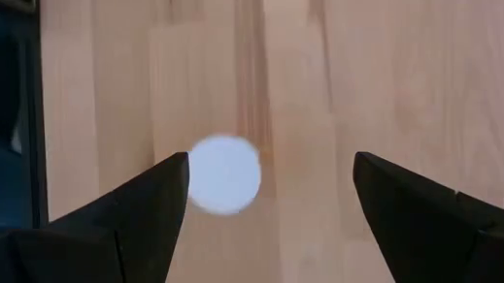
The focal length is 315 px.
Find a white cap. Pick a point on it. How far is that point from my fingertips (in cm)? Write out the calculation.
Where the fingertips would meet: pixel (270, 163), depth ≈ 10.9 cm
White cap: pixel (223, 174), depth ≈ 17.6 cm
Forward = object depth - fingertip depth = 17.6 - 10.9 = 6.7 cm
Right of the fingertips ≈ -2.0 cm
Down from the fingertips ≈ 1.8 cm
Straight-line distance = sqrt(forward^2 + right^2 + down^2) = sqrt(6.7^2 + (-2.0)^2 + 1.8^2) = 7.2 cm
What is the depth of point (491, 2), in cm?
23.3
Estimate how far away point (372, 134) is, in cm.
23.6
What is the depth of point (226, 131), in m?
0.243
